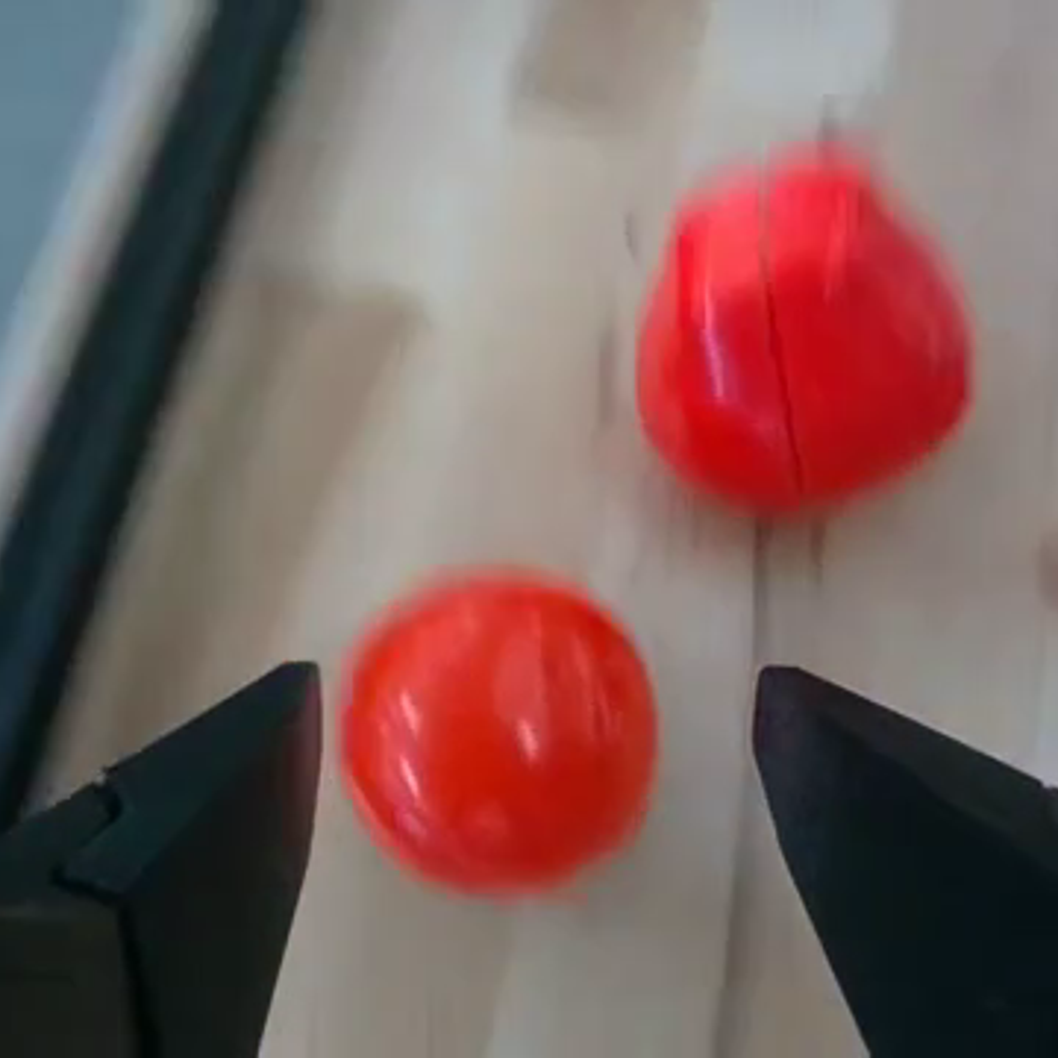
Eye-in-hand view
(1) For a two-finger grasp, how wide is the red ball seen at (501, 703)?
Solution: 5.1 cm
